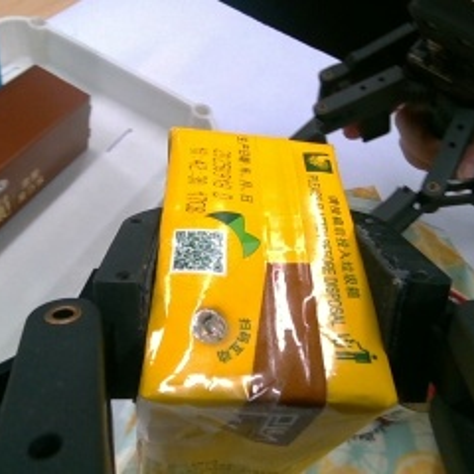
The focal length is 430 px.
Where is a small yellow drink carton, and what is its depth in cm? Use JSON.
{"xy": [267, 382], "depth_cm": 7.0}
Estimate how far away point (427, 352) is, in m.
0.076
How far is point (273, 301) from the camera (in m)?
0.079
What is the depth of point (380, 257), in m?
0.081
